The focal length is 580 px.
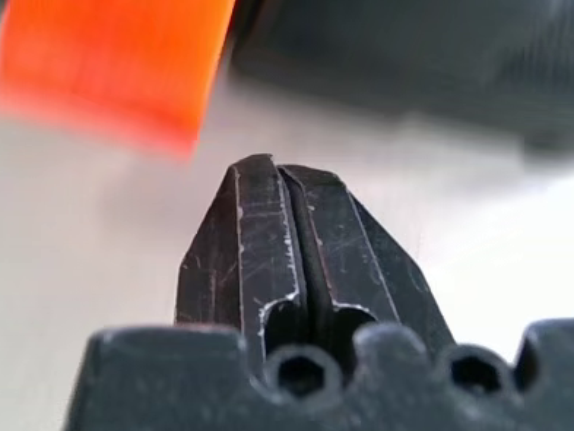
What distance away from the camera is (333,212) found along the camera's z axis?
7.8cm

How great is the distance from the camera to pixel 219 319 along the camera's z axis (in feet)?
0.21

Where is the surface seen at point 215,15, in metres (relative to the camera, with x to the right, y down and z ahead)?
(-0.010, -0.027, 0.076)

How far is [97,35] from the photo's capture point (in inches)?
2.85

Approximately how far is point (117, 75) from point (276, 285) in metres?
0.04

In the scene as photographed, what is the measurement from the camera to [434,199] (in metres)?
0.14

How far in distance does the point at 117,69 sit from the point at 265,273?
3.3cm

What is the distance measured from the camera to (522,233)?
14.3 cm

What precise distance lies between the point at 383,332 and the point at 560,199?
0.11 meters

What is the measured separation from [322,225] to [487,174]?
0.08 meters

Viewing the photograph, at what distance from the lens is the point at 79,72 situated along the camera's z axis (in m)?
0.07

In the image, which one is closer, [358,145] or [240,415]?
[240,415]

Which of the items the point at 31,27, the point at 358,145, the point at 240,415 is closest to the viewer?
the point at 240,415

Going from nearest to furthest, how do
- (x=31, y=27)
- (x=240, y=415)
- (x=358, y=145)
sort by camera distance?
1. (x=240, y=415)
2. (x=31, y=27)
3. (x=358, y=145)

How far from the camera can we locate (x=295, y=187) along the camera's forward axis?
0.277 feet

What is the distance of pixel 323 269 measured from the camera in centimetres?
7.0

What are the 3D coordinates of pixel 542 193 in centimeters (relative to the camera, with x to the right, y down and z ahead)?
(6.2, -0.6, 14.8)

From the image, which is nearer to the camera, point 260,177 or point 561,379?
point 561,379

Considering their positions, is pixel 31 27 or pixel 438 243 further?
pixel 438 243

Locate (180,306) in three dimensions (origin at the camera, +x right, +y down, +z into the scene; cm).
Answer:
(-1.3, 1.1, 6.9)

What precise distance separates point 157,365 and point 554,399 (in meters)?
0.03

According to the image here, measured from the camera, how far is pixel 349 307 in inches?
2.56
